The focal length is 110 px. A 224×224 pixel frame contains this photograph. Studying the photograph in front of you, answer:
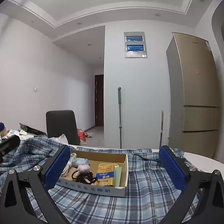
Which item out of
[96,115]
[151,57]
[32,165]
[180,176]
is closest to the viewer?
[180,176]

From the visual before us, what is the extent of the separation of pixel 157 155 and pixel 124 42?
162.0 cm

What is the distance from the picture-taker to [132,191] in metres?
0.225

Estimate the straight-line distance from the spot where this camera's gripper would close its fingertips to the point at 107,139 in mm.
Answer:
1457

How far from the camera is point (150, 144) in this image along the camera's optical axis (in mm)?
1382

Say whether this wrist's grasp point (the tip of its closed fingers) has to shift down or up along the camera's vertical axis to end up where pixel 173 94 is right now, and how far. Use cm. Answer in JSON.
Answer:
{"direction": "up", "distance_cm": 25.9}

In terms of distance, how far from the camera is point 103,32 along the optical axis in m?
1.691

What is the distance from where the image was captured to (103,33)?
5.656 feet

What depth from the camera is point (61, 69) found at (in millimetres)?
2291

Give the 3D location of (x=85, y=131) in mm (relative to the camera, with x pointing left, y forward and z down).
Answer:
(936, 3647, 685)

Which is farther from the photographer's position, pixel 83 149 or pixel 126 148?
pixel 126 148

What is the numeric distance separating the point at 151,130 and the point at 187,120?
0.599 metres

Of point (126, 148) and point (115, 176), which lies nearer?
point (115, 176)

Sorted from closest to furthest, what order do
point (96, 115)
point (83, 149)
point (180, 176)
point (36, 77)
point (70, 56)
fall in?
point (180, 176) → point (83, 149) → point (36, 77) → point (70, 56) → point (96, 115)

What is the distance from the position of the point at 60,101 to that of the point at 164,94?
86.76 inches

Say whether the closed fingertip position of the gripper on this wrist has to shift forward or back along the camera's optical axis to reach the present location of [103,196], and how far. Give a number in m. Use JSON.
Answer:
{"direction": "forward", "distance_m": 0.078}

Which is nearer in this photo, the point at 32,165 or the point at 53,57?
the point at 32,165

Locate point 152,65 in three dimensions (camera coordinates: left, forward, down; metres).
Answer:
(-0.565, 1.322, -0.656)

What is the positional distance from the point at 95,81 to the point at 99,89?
403mm

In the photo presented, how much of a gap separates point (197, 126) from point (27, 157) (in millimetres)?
1294

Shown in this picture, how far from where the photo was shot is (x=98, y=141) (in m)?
2.799

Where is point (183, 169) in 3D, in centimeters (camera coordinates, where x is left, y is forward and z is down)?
(-5.9, 6.3, 4.7)

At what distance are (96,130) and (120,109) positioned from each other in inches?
99.37

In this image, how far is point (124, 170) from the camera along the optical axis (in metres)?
0.332

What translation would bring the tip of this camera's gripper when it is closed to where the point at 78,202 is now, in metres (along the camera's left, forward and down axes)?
(0.083, 0.042, 0.169)

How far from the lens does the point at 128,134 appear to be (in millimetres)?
1455

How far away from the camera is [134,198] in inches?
7.74
